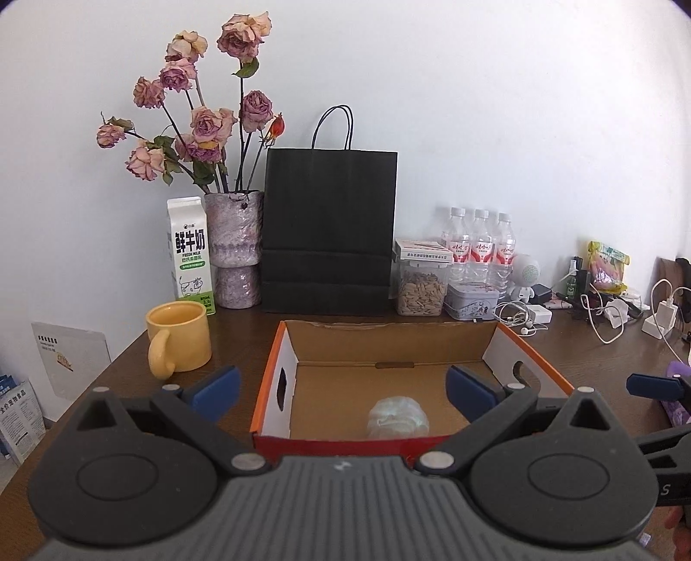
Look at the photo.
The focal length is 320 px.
If you stretched a string from the yellow mug at pixel (179, 341) straight to the open cardboard box at pixel (535, 367), how long would it be, in inches? A rough figure will do. Just the number.
19
Estimate the distance from the camera to the spot at pixel (470, 237). I need it in inches. A rough figure will do. Just the number.
28
How far is the spot at pixel (272, 291) from the spot at pixel (311, 341), in inches? A rough figure will do. Just the number.
9
Quick one: depth of the open cardboard box at pixel (535, 367), in inches? A rough figure will do. Just the number.
14
Tell me which of the yellow mug at pixel (179, 341) and the spot at pixel (272, 291) sits nearer to the lens.
yellow mug at pixel (179, 341)
So how far away from us is the spot at pixel (221, 166) in this picture, in inches? A rough figure will do. Just the number.
21
depth of the spot at pixel (506, 432)
I need it in inches. A rough figure will do. Just the number.
3
Is the spot at pixel (93, 313) more in the foreground than the spot at pixel (350, 384)?
No
